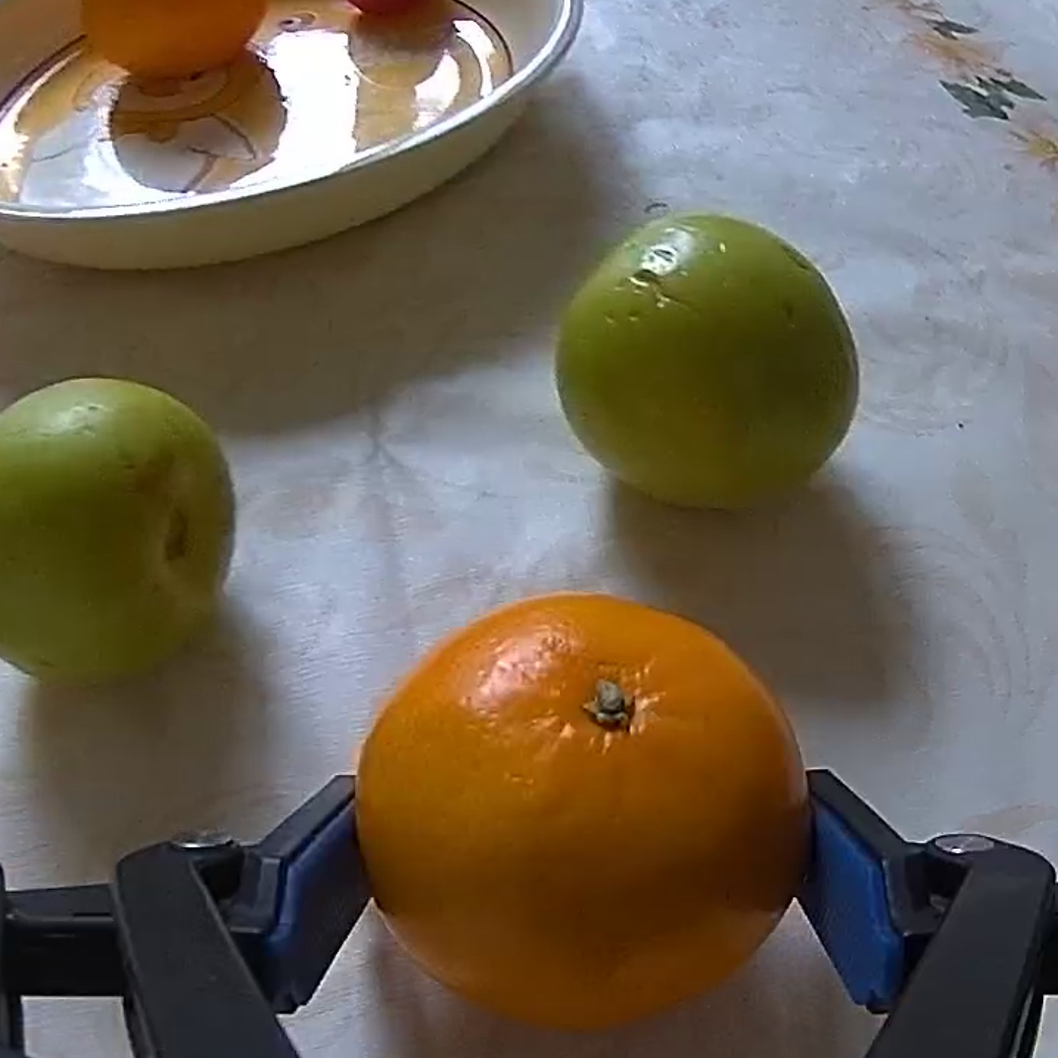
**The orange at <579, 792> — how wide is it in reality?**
5 centimetres

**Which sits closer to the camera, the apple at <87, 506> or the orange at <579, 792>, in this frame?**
the orange

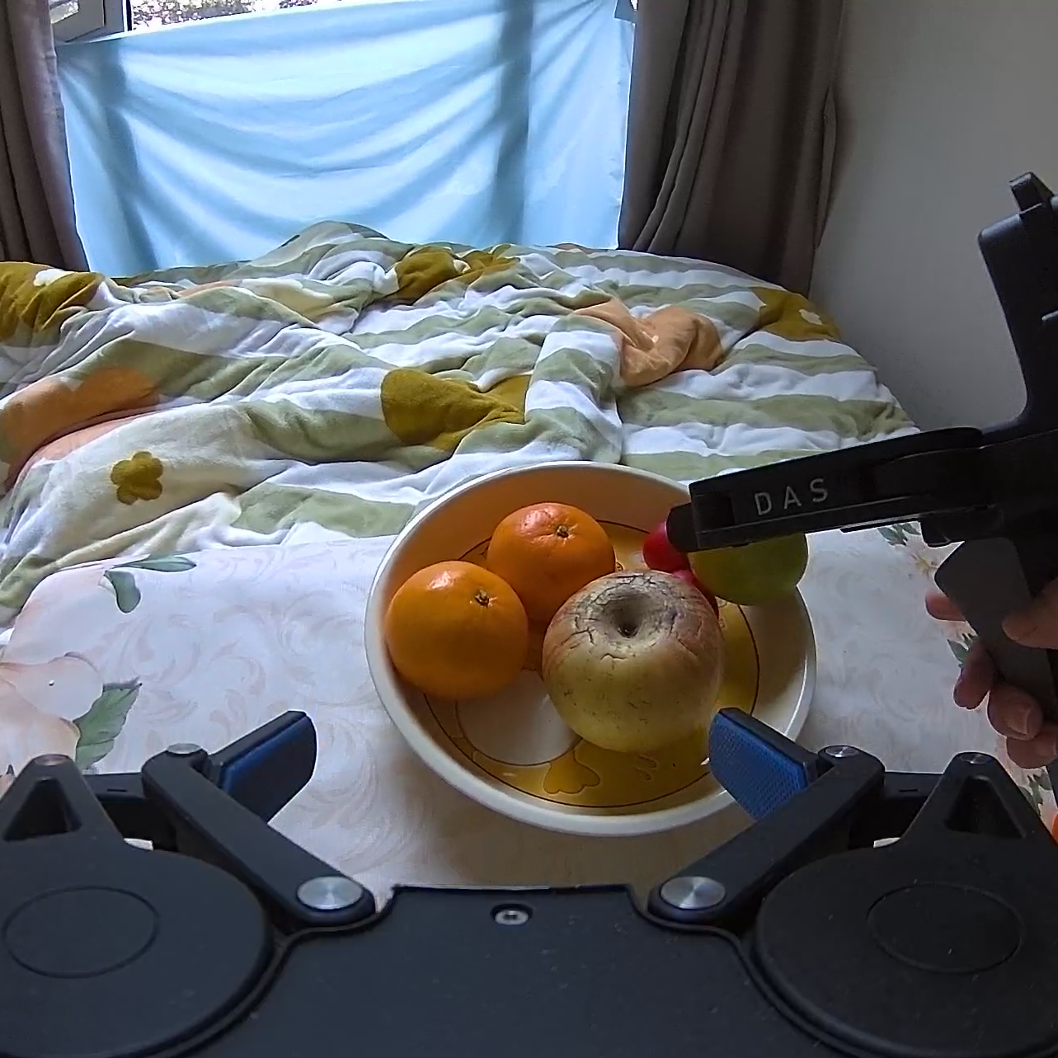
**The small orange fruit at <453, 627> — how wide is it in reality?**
6 centimetres

